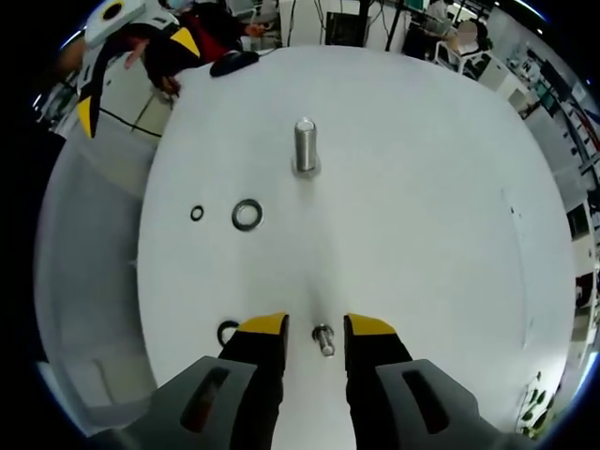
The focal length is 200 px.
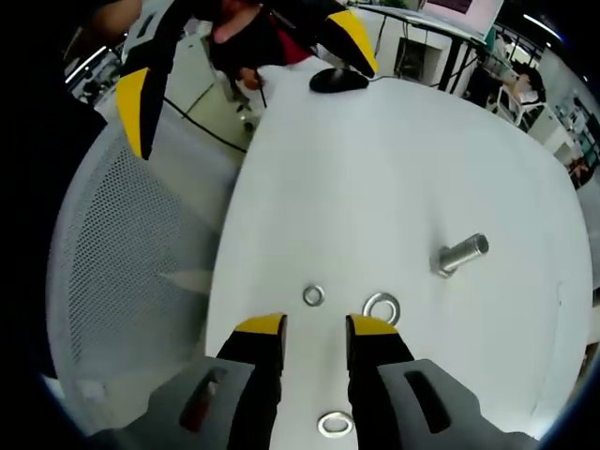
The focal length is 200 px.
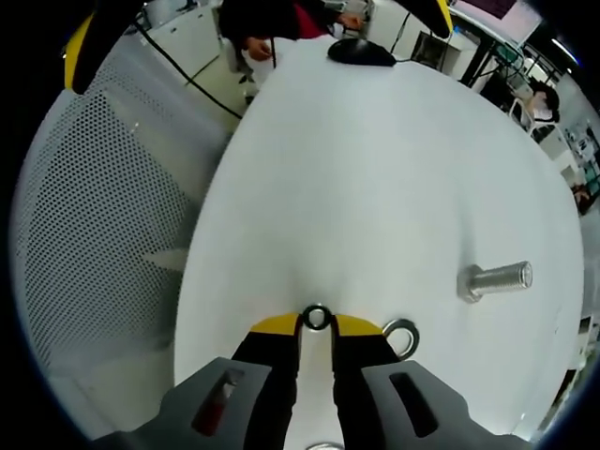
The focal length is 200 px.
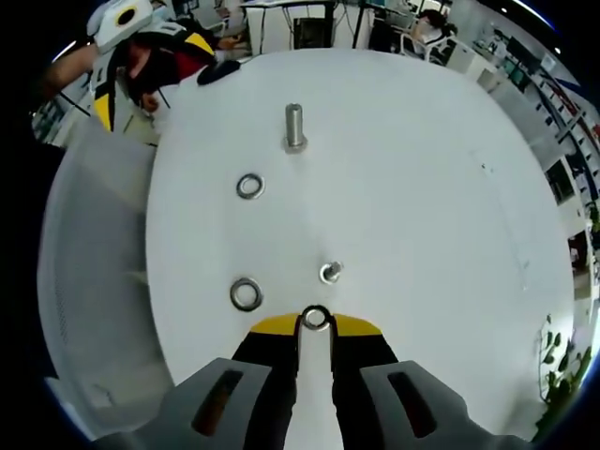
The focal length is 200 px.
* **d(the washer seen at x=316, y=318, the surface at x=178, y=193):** 0.234 m
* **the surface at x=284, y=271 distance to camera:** 0.198 m
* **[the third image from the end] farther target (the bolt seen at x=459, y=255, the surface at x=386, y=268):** the surface at x=386, y=268
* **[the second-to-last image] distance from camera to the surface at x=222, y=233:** 0.134 m
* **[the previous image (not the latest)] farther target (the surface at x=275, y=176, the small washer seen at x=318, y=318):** the surface at x=275, y=176
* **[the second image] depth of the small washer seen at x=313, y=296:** 0.166 m
